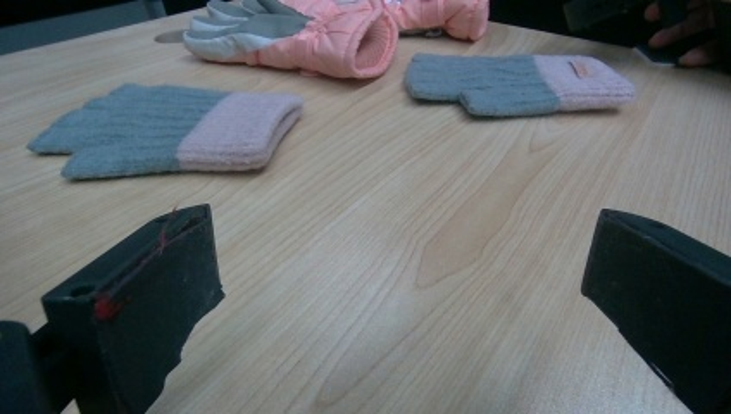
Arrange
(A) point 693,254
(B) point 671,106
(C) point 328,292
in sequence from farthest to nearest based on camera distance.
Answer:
1. (B) point 671,106
2. (C) point 328,292
3. (A) point 693,254

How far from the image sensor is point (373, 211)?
189 mm

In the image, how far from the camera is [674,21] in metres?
0.31

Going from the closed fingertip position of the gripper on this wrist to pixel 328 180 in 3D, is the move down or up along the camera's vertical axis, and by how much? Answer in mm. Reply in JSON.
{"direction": "up", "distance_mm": 23}

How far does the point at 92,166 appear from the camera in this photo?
8.19 inches

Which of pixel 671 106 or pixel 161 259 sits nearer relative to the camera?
pixel 161 259

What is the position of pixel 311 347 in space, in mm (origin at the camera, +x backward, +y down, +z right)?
(-134, 50, -20)

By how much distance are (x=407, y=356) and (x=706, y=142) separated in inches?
9.63

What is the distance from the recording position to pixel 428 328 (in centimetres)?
13.9

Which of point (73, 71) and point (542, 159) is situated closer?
point (542, 159)

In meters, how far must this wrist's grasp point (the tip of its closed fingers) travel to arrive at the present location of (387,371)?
0.05

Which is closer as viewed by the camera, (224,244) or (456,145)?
(224,244)

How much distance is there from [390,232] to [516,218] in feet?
0.21

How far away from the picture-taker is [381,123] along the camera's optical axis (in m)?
0.26

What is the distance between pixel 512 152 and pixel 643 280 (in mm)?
165

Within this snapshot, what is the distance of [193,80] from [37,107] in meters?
0.11

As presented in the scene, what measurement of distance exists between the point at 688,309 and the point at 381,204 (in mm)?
138

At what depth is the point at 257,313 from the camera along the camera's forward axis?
145mm

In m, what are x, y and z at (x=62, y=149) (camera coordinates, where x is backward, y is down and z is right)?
(-0.229, -0.036, -0.187)

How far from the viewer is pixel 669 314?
69mm

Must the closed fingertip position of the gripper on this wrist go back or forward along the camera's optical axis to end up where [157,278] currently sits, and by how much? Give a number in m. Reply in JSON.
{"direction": "back", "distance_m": 0.047}

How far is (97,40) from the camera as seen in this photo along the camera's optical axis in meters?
0.40

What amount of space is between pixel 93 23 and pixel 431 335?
1.25 m

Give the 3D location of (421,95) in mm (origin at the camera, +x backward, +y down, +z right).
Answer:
(-274, -82, 41)

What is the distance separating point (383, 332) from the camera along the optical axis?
13.9 centimetres

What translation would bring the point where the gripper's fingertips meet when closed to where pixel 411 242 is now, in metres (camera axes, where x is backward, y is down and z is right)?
(-0.059, 0.009, 0.011)

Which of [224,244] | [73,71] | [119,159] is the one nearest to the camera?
[224,244]
